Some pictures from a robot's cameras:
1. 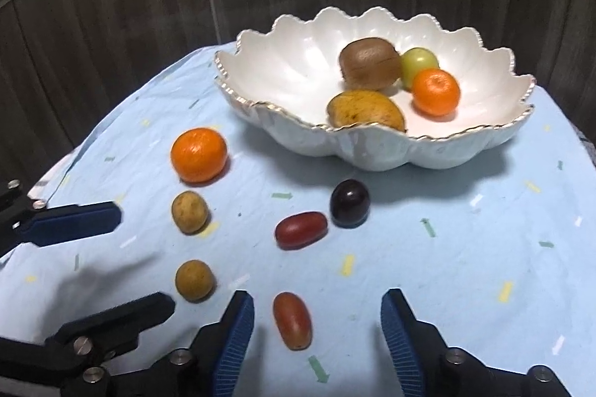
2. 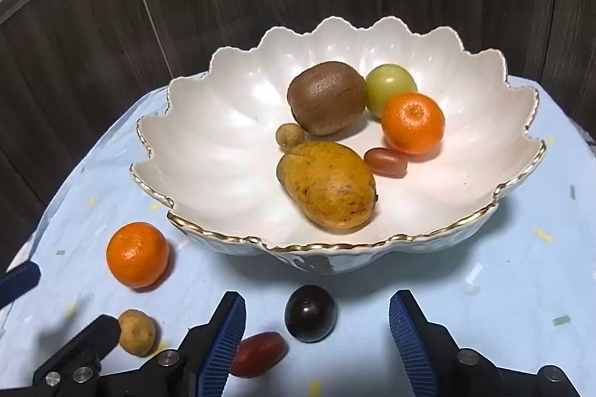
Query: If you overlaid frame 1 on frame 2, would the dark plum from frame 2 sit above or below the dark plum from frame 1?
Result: below
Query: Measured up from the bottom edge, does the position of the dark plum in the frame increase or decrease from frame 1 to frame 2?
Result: decrease
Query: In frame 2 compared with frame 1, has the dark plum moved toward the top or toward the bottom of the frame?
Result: toward the bottom
